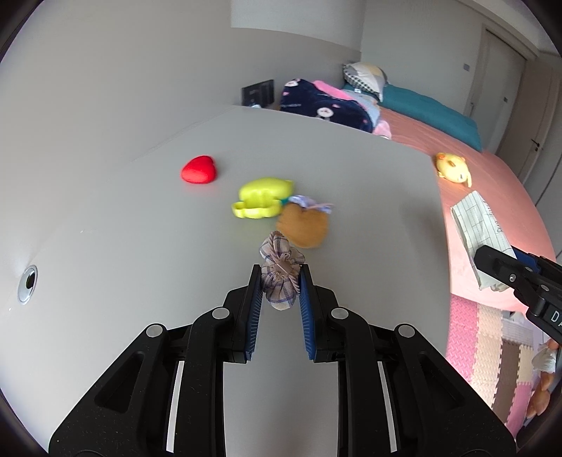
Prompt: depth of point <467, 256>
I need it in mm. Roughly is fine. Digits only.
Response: 708

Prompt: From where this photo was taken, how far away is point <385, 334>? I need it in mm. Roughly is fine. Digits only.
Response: 70

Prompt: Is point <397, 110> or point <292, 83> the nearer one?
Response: point <292, 83>

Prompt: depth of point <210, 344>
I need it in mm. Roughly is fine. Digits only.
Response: 60

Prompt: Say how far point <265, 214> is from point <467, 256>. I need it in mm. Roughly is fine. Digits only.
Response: 1011

